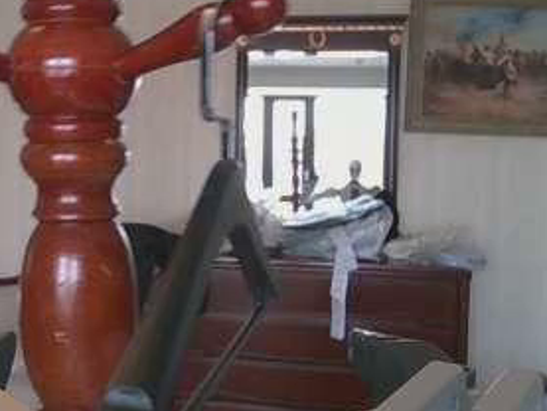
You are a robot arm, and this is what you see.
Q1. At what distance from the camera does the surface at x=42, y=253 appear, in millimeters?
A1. 490 mm

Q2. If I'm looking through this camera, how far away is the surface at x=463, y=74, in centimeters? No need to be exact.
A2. 351 cm

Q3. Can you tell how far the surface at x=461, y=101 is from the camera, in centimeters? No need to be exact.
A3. 352 cm

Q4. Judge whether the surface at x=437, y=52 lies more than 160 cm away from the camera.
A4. Yes

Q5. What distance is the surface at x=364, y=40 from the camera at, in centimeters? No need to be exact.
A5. 348 cm

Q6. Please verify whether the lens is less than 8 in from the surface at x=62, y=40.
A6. No

